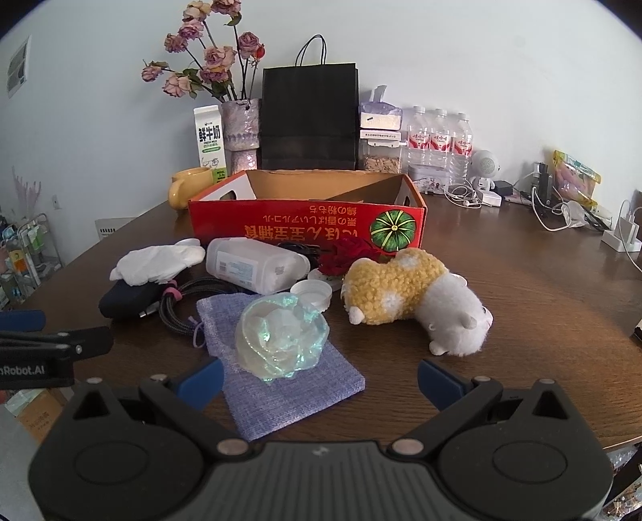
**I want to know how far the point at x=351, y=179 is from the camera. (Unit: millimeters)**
It's about 551 millimeters away.

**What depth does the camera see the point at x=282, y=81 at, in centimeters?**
63.3 centimeters.

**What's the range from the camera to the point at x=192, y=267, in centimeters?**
The depth is 36.6 centimeters.

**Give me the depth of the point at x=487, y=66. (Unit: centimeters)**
55.9 centimeters from the camera.

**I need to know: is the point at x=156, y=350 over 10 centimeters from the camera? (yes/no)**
Yes

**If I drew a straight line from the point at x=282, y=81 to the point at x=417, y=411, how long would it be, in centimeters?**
I get 78.4 centimeters.

